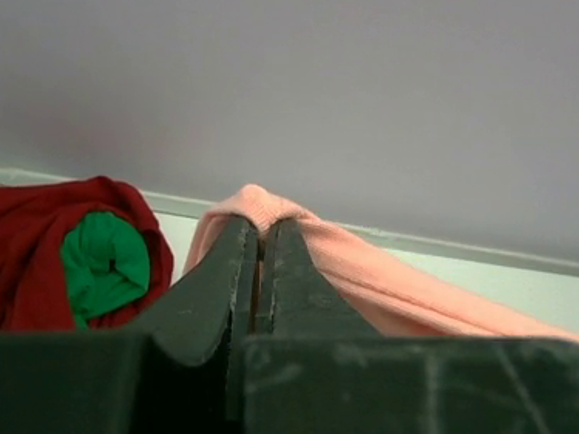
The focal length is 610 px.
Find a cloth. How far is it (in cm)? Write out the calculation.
Location: (105, 254)
Endpoints: (90, 214), (117, 307)
Size in the image = sqrt((117 - 90)^2 + (307 - 214)^2) = 97 px
Physical size ≈ 11.3 cm
Depth = focal length * physical size / size in the image = 610 * 11.3 / 97 = 71.1 cm
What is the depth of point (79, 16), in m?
0.683
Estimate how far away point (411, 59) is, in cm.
72.5
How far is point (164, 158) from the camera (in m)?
0.841
